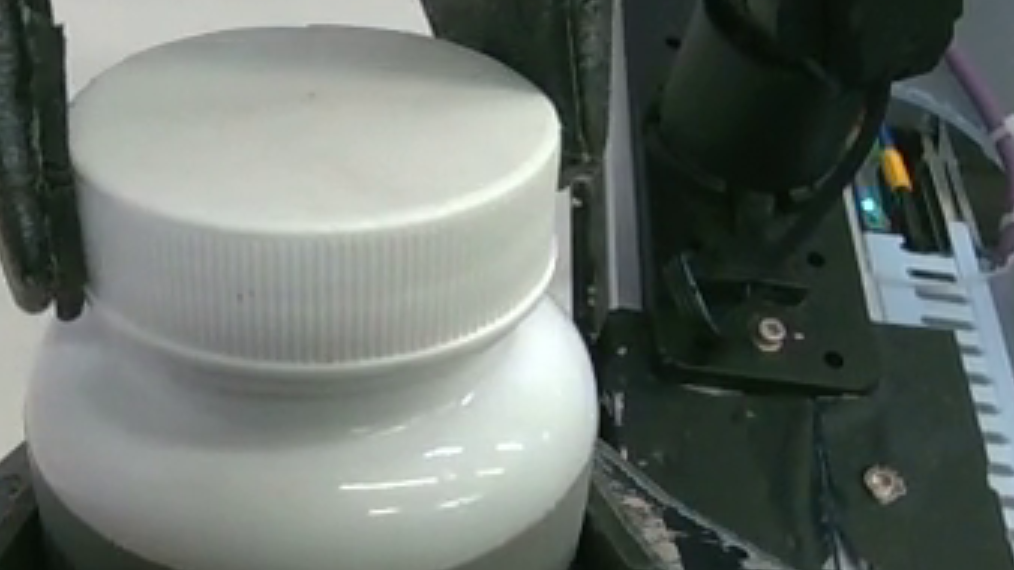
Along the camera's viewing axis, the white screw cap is 8 cm out.
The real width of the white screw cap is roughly 3 cm.
